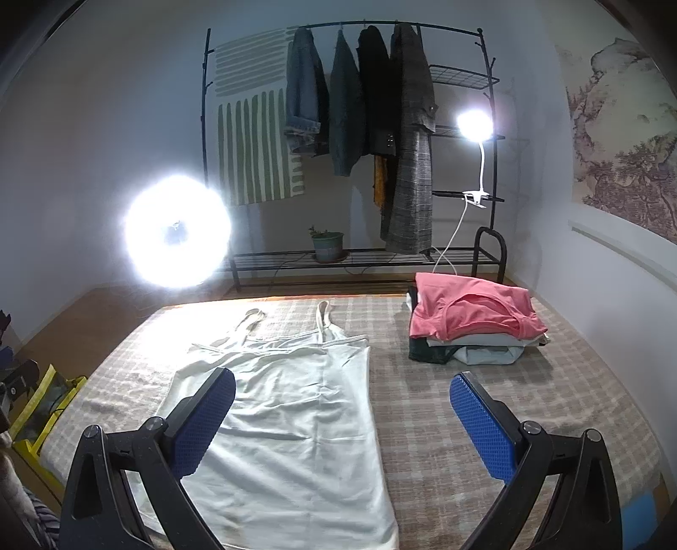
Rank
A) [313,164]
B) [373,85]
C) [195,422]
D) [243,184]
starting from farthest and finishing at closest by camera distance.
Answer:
1. [313,164]
2. [243,184]
3. [373,85]
4. [195,422]

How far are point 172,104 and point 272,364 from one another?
187.6 cm

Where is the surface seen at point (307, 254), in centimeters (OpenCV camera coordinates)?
(-17.3, -19.9, 134.6)

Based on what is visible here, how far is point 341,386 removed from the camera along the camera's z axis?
0.396 metres

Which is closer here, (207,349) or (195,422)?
(195,422)

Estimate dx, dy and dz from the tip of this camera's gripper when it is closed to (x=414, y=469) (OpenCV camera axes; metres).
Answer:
(0.089, 0.178, 0.125)

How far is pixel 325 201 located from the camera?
1.526 meters

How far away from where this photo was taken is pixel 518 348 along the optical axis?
16.05 inches

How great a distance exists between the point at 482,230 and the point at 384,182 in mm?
642

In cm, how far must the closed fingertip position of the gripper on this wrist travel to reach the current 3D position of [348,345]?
34.9

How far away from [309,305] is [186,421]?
0.591 metres

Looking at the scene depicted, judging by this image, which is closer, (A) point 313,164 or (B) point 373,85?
(B) point 373,85

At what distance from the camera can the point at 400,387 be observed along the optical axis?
38.6 cm

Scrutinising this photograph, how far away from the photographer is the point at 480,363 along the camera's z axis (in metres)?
0.407

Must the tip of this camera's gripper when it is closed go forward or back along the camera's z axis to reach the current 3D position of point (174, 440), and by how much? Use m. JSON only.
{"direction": "back", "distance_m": 0.072}

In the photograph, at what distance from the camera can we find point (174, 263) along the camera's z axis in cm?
64.1

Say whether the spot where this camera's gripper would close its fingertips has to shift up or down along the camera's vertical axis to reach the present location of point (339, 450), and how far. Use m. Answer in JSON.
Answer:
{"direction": "down", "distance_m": 0.164}

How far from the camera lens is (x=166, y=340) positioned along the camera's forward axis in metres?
0.545

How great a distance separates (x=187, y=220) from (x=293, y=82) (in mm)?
643

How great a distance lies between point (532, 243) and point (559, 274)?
312mm

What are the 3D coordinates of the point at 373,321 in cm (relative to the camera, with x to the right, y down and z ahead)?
(7.2, 6.3, 56.5)

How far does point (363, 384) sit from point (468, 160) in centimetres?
154.8

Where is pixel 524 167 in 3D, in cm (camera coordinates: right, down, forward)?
(114.7, -78.5, 118.6)

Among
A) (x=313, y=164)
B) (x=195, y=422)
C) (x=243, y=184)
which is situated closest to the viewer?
(x=195, y=422)

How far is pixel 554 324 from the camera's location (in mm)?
499

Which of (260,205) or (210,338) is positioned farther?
(260,205)

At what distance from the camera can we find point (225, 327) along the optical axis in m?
0.581
